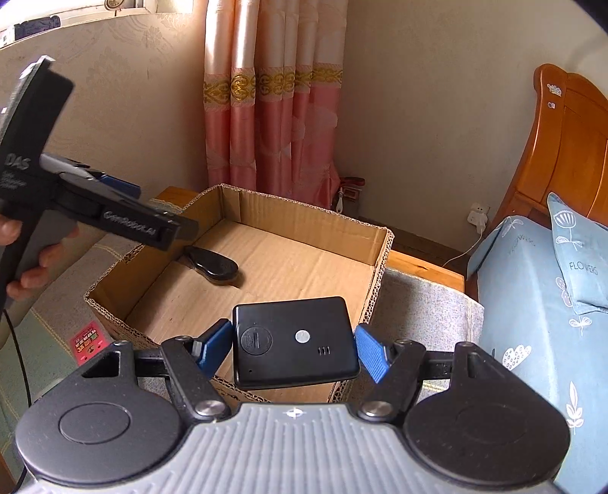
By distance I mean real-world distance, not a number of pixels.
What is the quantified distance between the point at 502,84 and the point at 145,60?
43.77 inches

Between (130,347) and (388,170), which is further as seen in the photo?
(388,170)

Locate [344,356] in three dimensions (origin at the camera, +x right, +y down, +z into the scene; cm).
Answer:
(2.3, 4.6, 12.8)

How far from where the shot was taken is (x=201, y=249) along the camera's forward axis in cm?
35.0

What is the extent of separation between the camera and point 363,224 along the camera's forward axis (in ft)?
1.120

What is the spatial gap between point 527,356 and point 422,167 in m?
0.838

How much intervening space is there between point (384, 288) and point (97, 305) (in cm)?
33.3

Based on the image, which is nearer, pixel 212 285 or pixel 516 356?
pixel 212 285

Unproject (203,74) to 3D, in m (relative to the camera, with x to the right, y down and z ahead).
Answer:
(-0.200, -0.405, 0.494)

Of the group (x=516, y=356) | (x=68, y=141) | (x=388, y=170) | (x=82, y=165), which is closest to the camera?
(x=82, y=165)

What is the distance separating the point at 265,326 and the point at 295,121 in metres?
0.672

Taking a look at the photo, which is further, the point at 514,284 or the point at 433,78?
the point at 433,78

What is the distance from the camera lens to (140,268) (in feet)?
0.945

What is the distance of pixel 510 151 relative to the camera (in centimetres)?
81.5

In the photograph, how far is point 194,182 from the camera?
2.066 feet

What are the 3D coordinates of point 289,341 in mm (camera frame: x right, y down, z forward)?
(-3, 39, 132)

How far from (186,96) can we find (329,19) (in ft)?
1.529

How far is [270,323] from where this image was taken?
0.450 ft

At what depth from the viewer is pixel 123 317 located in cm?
27.6

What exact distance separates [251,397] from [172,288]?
19.0 centimetres

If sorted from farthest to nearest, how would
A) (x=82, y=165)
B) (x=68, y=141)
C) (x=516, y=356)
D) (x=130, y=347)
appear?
(x=516, y=356), (x=68, y=141), (x=82, y=165), (x=130, y=347)

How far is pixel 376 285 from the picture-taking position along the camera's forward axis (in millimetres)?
263

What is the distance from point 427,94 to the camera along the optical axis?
0.845 metres
